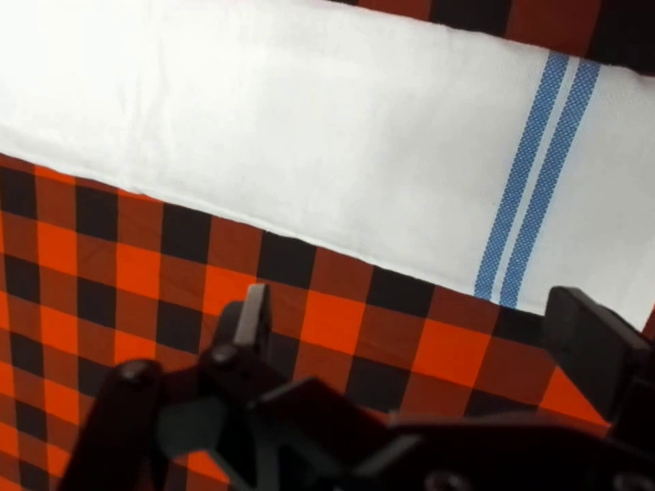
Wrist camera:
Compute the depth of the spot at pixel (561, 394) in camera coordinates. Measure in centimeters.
31.7 cm
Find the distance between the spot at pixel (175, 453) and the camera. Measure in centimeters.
11.4 cm
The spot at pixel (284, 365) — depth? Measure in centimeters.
37.9 cm
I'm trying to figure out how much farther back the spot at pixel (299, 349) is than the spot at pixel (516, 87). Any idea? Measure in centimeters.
9.9 cm
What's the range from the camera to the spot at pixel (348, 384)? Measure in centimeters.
36.6 cm
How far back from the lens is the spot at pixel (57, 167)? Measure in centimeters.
38.8 cm
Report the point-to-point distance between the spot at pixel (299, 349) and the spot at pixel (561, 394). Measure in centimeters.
17.5 cm
